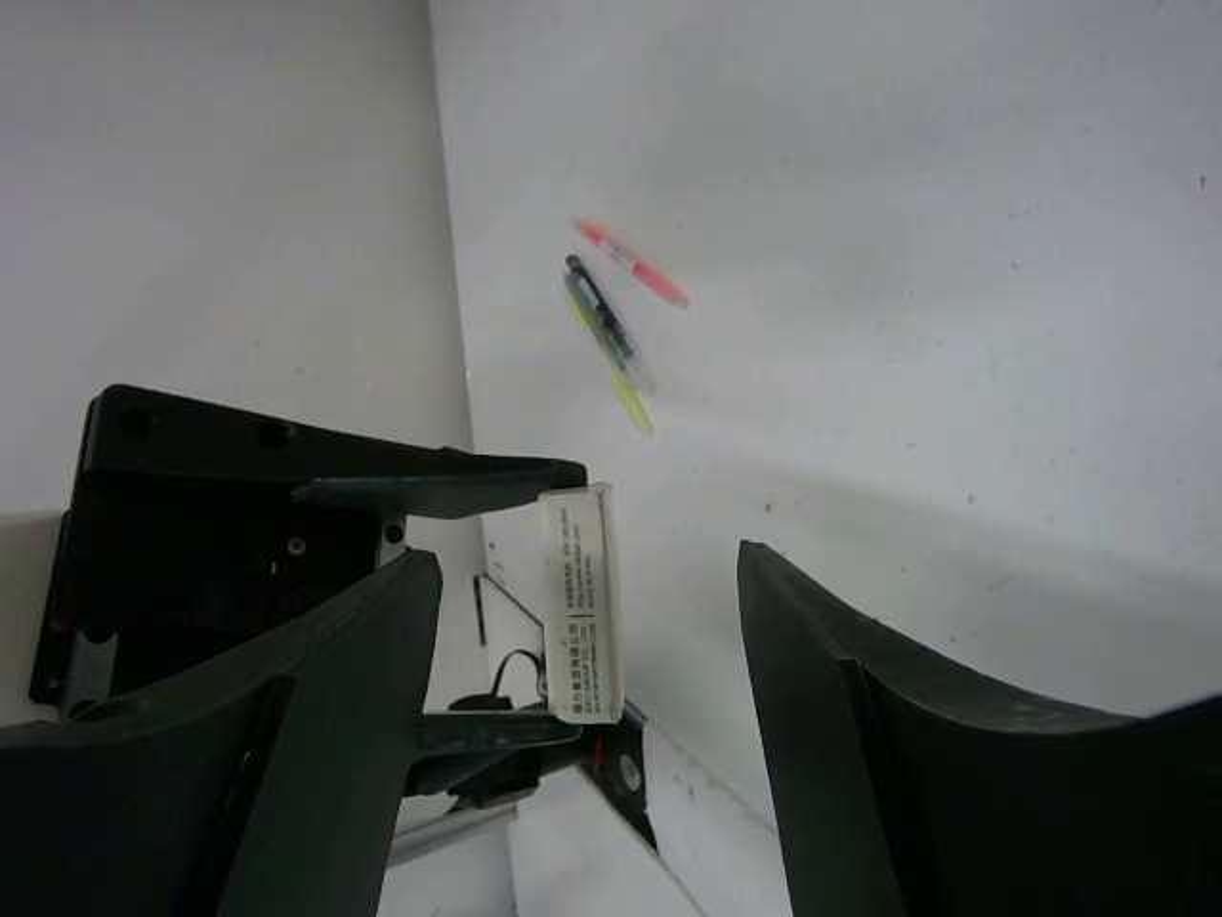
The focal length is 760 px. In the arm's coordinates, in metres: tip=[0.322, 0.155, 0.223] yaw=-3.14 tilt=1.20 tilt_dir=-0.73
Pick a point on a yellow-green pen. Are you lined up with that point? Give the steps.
Yellow-green pen: pixel (621, 373)
Going straight down, the gripper lands at: (1150, 461)
Error right in the image ≈ -0.340 m
Error up in the image ≈ 0.005 m
Image right, in the arm's axes = (cos(yaw), sin(yaw)) = (cos(-3.14), sin(-3.14)) = (-1.000, -0.002)
Image up, in the arm's axes = (-sin(yaw), cos(yaw)) = (0.002, -1.000)
Move = error right · image right + error up · image up = -0.340 · (-1.000, -0.002) + 0.005 · (0.002, -1.000) = (0.340, -0.004) m
Goal = tip + move = (0.322, 0.155) + (0.340, -0.004) = (0.662, 0.151) m
Distance to move = √(0.340² + (-0.004)²) = 0.340 m
Lined up (within 0.02 m)? 0.340 ≥ 0.02, so no
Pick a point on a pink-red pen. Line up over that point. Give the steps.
Pink-red pen: pixel (631, 264)
Going straight down, the gripper lands at: (1150, 461)
Error right in the image ≈ -0.321 m
Error up in the image ≈ 0.078 m
Image right, in the arm's axes = (cos(yaw), sin(yaw)) = (cos(-3.14), sin(-3.14)) = (-1.000, -0.002)
Image up, in the arm's axes = (-sin(yaw), cos(yaw)) = (0.002, -1.000)
Move = error right · image right + error up · image up = -0.321 · (-1.000, -0.002) + 0.078 · (0.002, -1.000) = (0.321, -0.077) m
Goal = tip + move = (0.322, 0.155) + (0.321, -0.077) = (0.643, 0.078) m
Distance to move = √(0.321² + (-0.077)²) = 0.330 m
Lined up already (within 0.02 m)? 0.330 ≥ 0.02, so no
